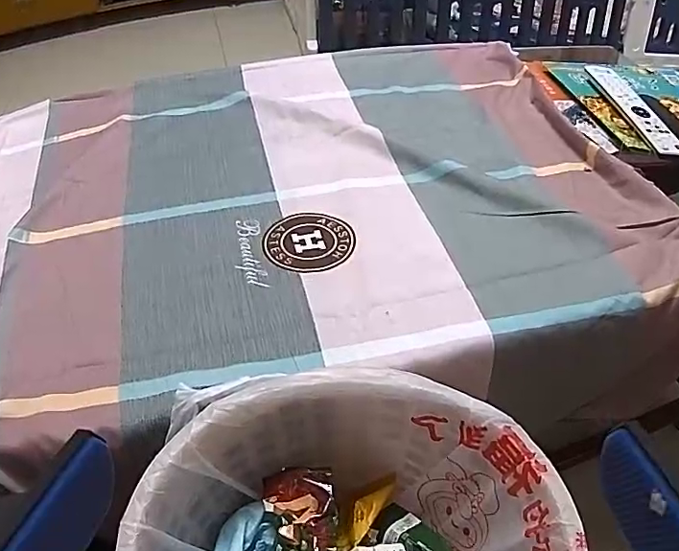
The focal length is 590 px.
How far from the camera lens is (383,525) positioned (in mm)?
431

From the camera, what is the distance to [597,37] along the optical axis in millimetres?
1838

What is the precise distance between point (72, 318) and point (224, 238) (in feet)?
0.52

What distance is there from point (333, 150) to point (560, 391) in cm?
34.4

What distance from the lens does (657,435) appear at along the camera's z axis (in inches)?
34.07

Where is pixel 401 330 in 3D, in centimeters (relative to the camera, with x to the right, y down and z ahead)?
(4.7, 4.2, 45.3)

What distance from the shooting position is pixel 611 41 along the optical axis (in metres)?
1.86

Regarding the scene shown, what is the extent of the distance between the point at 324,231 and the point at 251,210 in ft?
0.25

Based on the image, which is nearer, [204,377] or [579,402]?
[204,377]

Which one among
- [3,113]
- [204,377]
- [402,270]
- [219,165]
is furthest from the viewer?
[3,113]

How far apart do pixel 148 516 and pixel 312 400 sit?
0.454 ft

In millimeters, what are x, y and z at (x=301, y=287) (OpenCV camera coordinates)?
(-31, 10, 487)

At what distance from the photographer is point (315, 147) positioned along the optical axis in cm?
64.2

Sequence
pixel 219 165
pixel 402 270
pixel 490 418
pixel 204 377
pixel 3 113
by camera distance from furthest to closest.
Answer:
pixel 3 113
pixel 219 165
pixel 402 270
pixel 204 377
pixel 490 418

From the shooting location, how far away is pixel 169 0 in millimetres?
2421

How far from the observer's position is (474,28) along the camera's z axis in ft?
5.77

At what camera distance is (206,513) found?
394 mm

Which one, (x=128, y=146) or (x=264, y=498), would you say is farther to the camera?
(x=128, y=146)

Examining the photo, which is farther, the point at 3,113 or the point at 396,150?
the point at 3,113

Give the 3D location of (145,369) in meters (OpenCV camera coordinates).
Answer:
(-0.146, 0.071, 0.425)

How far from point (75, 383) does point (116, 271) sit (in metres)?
0.12

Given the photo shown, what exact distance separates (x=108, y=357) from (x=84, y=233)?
16.6 cm

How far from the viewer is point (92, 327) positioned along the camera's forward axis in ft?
1.49
